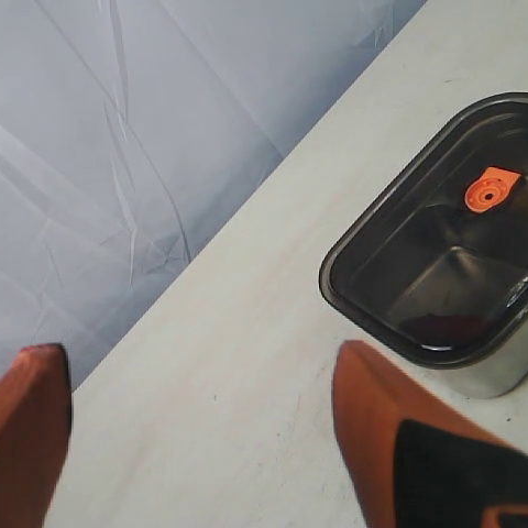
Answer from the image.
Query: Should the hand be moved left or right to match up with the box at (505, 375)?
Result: right
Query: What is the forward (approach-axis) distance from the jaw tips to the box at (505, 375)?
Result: roughly 0.179m
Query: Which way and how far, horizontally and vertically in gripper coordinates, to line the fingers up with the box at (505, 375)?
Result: right 0.185m / down 0.121m
